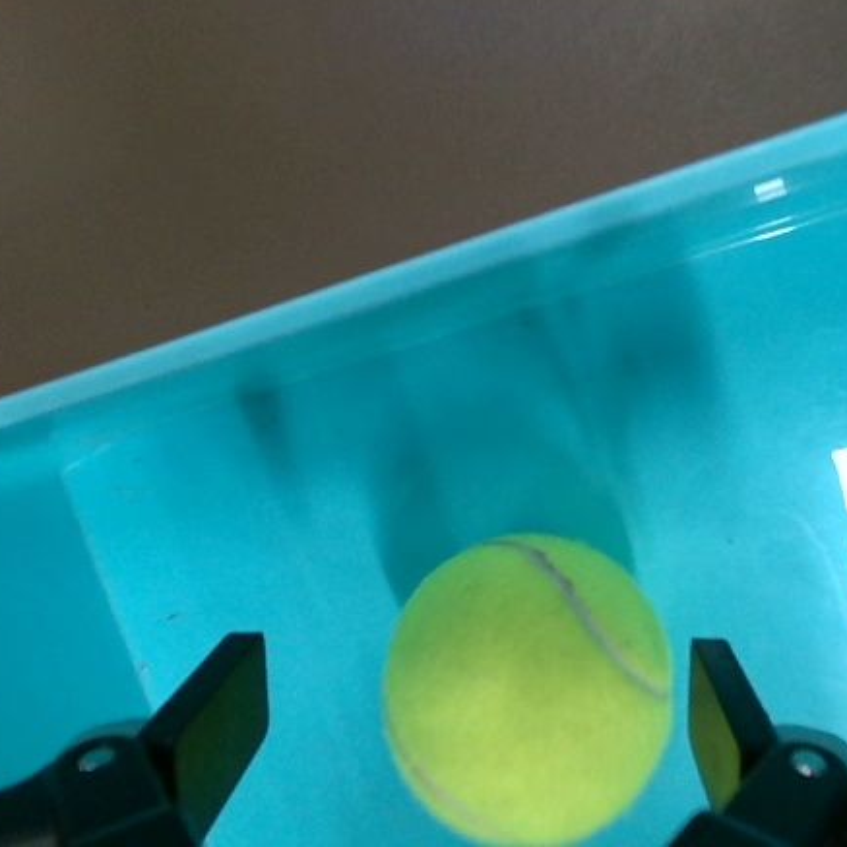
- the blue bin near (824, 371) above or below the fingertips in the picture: above
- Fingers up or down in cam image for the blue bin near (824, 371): up
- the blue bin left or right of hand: right
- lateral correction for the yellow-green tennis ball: right 0.9 cm
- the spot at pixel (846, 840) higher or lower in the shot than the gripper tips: lower
